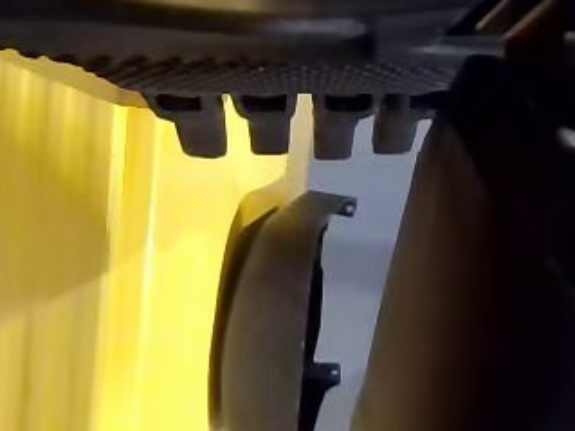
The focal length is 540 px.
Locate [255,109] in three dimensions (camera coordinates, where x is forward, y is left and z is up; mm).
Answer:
(113, 7, 22)

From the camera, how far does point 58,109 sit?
132 mm

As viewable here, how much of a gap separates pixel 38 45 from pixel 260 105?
52mm

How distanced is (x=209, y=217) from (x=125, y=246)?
0.092m

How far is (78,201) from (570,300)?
0.392ft

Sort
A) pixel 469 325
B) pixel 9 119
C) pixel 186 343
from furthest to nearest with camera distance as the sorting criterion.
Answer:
pixel 186 343, pixel 9 119, pixel 469 325

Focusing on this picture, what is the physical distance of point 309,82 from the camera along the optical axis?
7.7cm

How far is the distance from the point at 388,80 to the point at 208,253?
0.178m

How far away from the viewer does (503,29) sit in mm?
54

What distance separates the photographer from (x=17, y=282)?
140mm

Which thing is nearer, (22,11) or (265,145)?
(22,11)

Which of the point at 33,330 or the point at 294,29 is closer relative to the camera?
the point at 294,29

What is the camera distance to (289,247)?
263 mm

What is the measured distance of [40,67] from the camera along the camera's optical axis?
0.420ft

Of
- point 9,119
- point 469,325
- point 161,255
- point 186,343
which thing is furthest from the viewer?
point 186,343

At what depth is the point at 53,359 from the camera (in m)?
0.142

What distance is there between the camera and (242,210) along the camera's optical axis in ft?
0.927

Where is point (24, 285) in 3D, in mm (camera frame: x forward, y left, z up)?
(140, 66, -18)

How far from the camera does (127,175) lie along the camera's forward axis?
5.63 inches

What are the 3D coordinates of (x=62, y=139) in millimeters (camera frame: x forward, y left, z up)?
(133, 55, 18)

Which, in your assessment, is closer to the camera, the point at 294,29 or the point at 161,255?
the point at 294,29

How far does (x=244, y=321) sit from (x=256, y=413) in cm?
4.4
